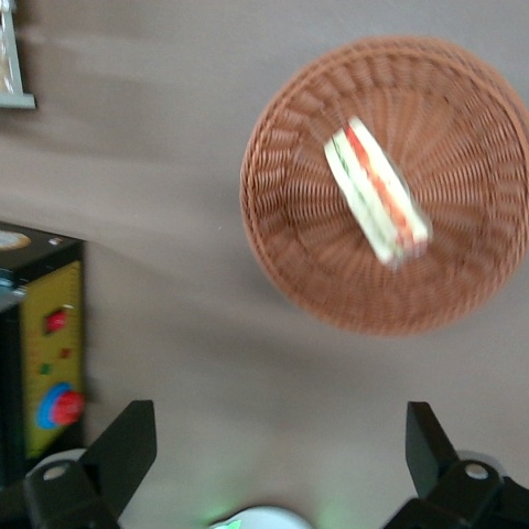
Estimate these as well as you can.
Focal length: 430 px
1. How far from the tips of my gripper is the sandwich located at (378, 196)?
24.9 cm
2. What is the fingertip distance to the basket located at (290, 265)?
31.6 cm
